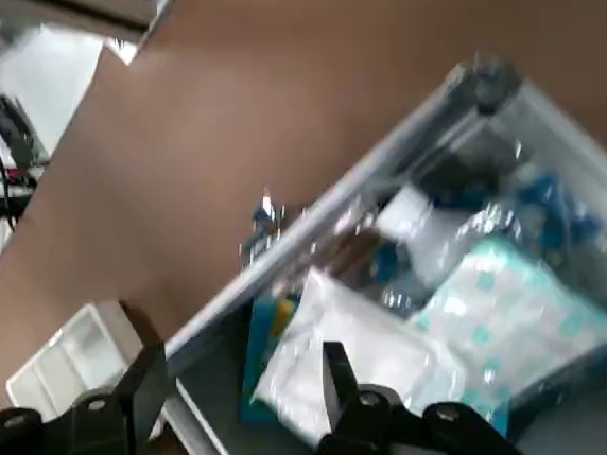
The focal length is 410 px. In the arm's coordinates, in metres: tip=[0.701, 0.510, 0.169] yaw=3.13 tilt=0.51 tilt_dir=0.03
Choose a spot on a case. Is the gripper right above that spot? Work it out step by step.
Case: at (236, 295)
Going straight down, the gripper lands at: (334, 286)
Gap right in the image: about -0.036 m
Gap up in the image: about 0.004 m
Image right, in the arm's axes = (cos(yaw), sin(yaw)) = (cos(3.13), sin(3.13)) = (-1.000, 0.012)
Image up, in the arm's axes = (-sin(yaw), cos(yaw)) = (-0.012, -1.000)
Move = gap right * image right + gap up * image up = -0.036 * (-1.000, 0.012) + 0.004 * (-0.012, -1.000) = (0.036, -0.004) m
Target = tip + move = (0.701, 0.510) + (0.036, -0.004) = (0.737, 0.506) m
Length of the move = sqrt(0.036^2 + (-0.004)^2) = 0.036 m
Lined up (within 0.02 m)? 0.036 >= 0.02, so no
